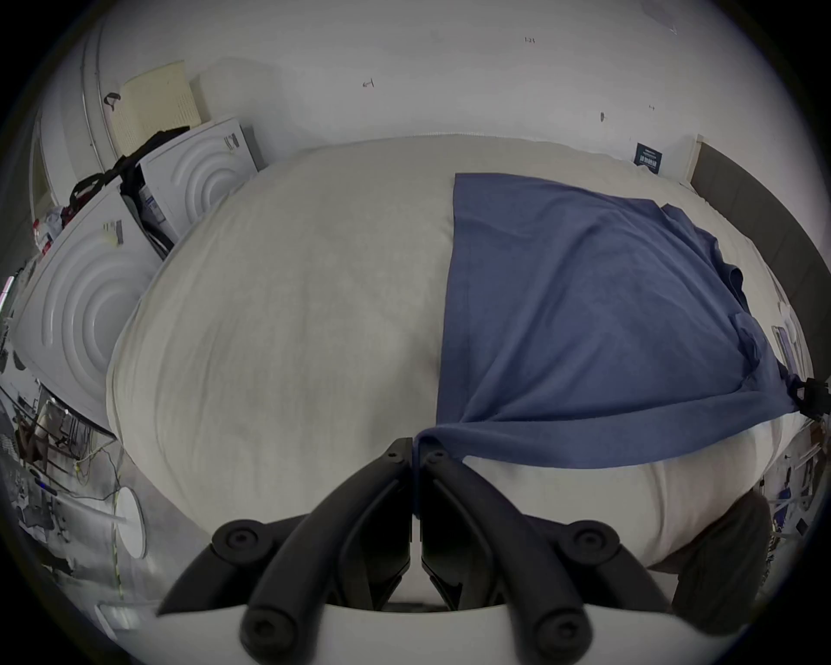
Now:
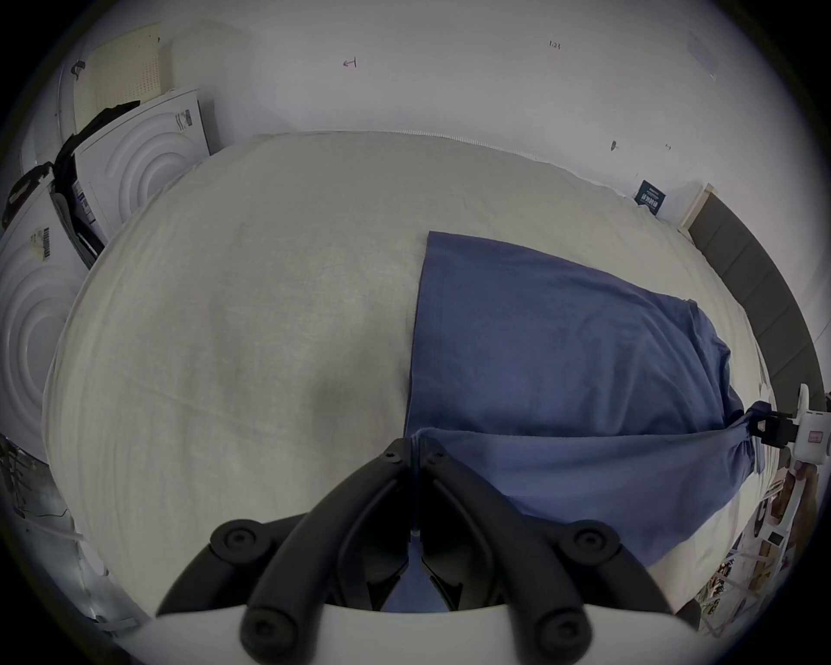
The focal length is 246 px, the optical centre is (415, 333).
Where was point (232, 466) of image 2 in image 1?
[349, 285]
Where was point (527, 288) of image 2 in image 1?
[524, 200]
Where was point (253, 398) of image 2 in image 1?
[364, 253]
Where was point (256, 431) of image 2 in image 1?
[367, 266]
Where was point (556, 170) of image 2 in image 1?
[553, 145]
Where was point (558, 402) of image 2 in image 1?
[552, 244]
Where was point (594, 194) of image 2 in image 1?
[587, 157]
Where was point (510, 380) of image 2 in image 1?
[518, 233]
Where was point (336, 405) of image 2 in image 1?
[418, 247]
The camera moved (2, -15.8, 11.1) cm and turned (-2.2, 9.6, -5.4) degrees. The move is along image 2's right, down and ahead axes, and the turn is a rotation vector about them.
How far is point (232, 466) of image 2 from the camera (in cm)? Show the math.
Match in image 1: (349, 285)
Lens distortion: too large to triangulate
Depth by eye ~ 12.0 cm
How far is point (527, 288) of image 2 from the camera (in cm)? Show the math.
Match in image 1: (524, 200)
Lens distortion: too large to triangulate
Depth by eye ~ 22.5 cm
